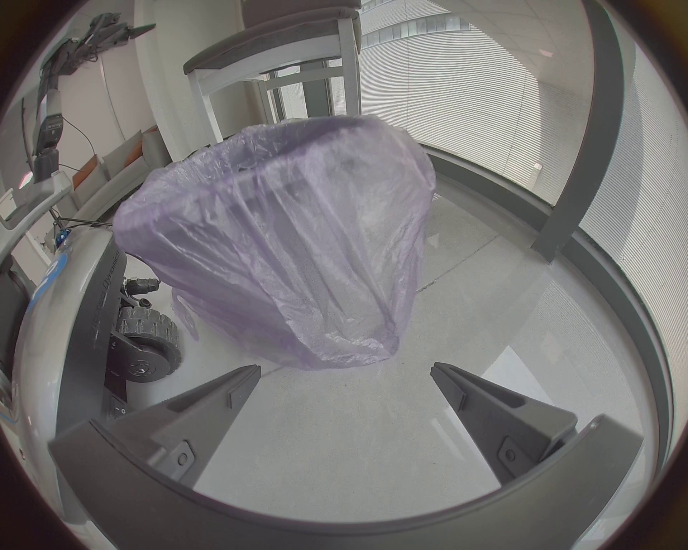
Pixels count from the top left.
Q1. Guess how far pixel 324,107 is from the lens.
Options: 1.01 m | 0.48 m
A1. 1.01 m

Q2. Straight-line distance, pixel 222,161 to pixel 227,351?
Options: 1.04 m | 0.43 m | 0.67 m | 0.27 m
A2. 0.27 m

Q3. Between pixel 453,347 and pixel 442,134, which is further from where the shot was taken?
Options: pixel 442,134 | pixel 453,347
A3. pixel 442,134

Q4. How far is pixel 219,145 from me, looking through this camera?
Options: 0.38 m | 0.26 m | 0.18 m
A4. 0.18 m

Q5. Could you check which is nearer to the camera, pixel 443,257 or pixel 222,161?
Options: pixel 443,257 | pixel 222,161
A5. pixel 222,161

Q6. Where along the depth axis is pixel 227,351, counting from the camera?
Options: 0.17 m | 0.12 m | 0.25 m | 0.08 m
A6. 0.25 m

